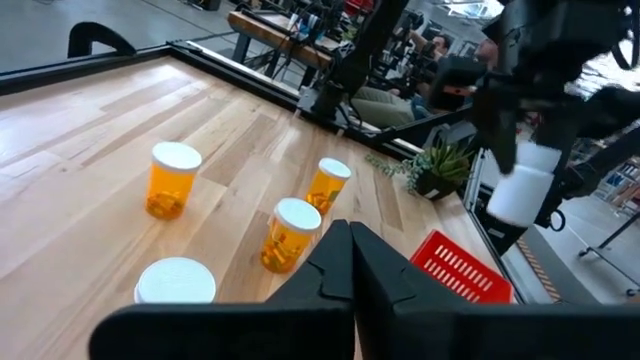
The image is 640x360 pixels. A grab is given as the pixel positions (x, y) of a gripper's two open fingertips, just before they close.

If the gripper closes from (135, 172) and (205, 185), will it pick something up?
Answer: Yes

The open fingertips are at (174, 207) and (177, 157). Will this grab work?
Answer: Yes

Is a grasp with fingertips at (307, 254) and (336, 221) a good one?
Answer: No

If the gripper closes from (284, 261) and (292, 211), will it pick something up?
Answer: Yes

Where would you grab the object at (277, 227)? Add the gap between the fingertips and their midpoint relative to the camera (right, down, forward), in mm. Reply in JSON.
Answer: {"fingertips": [[258, 219], [319, 248]], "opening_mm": 68, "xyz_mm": [-33, 52, 329]}

